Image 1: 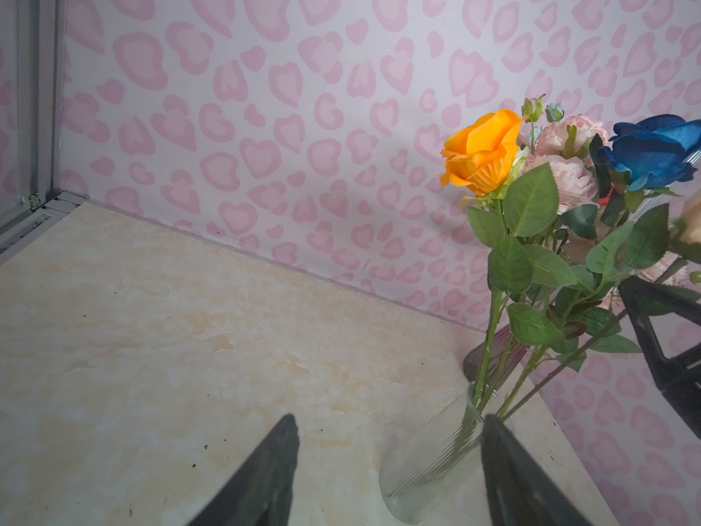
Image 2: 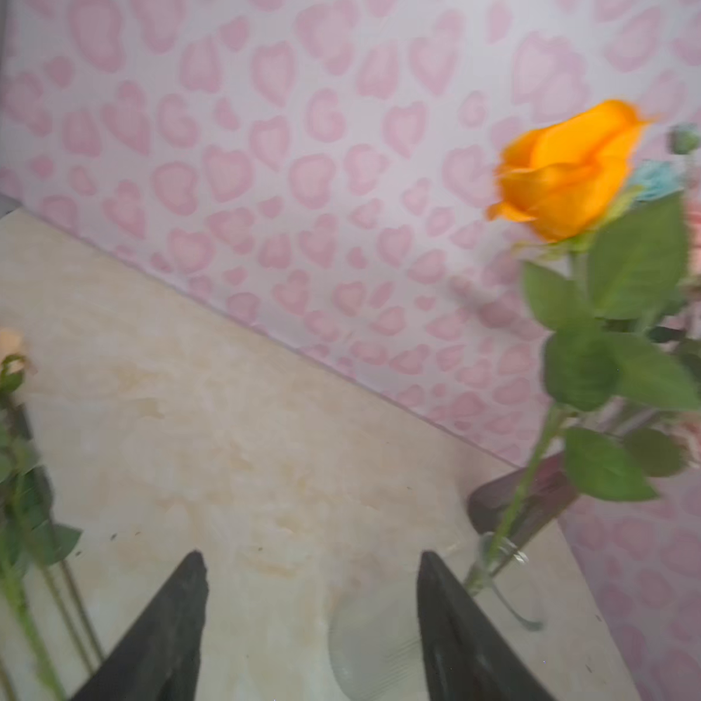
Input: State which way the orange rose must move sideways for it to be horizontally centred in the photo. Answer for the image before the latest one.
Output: left
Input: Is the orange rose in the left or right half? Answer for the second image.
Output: right
